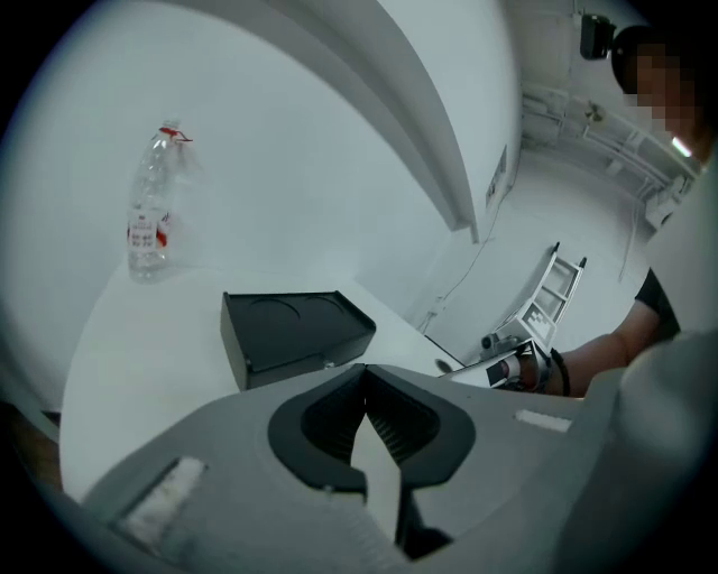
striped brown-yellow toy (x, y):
striped brown-yellow toy not visible
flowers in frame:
false
